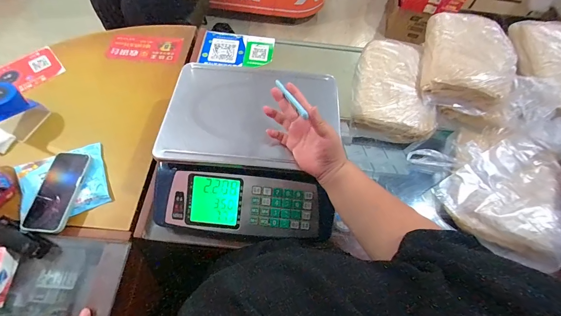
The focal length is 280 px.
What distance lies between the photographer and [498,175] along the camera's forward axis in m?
0.611

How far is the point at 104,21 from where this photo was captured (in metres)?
1.596

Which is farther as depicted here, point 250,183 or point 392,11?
point 392,11

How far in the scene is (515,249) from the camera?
22.10 inches

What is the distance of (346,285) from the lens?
0.467 m

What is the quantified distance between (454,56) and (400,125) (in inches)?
9.06

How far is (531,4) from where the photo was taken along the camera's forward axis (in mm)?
1902

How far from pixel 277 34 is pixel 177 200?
6.163 feet

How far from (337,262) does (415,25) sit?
6.400 feet

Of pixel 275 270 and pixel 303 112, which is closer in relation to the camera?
pixel 303 112

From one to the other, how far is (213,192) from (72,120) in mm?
429

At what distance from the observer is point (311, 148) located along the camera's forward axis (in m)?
0.461

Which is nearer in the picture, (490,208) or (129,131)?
(490,208)

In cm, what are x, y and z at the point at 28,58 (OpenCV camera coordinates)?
(-67.1, -26.5, 73.6)

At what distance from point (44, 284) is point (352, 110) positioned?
2.731 ft

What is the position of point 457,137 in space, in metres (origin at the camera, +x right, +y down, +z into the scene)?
(0.435, -0.051, 0.680)

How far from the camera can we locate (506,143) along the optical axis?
639mm

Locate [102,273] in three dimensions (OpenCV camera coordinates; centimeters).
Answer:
(-33.4, 21.8, 51.9)

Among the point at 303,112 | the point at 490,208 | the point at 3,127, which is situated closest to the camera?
the point at 303,112

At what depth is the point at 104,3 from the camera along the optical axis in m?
1.539

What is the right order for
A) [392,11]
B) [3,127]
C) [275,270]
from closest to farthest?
[275,270], [3,127], [392,11]

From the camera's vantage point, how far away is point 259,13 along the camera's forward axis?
2.054 metres

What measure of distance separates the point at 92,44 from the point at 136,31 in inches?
4.84
